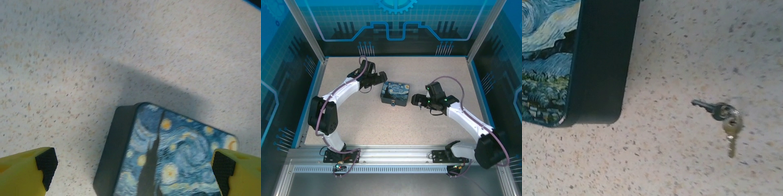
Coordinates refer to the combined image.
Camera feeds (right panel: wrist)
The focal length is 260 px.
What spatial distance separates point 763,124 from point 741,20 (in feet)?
0.26

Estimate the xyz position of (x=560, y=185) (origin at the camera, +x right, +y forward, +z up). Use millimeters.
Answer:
(-90, 249, -87)

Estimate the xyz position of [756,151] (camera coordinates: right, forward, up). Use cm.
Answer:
(7.4, 18.8, -3.9)

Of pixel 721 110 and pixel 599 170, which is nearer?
pixel 721 110

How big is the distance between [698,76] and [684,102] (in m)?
0.02

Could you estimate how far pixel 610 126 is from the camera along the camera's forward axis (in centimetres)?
23.4

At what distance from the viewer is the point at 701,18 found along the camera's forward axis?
21.2 cm

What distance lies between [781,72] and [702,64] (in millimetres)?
56

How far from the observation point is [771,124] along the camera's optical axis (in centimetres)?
18.7

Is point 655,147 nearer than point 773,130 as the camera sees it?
No

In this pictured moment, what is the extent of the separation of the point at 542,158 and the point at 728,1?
0.23 m

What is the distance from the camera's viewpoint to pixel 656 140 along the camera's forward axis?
0.713ft

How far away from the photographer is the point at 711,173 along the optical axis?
198mm

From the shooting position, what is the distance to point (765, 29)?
19.4cm

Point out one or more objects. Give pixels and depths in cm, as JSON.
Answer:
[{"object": "key", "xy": [723, 115], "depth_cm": 19.8}, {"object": "box", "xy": [526, 31], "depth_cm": 18.0}]

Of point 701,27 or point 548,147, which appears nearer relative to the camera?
point 701,27

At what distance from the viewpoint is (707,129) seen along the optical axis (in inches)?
7.98

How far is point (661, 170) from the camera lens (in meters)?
0.21
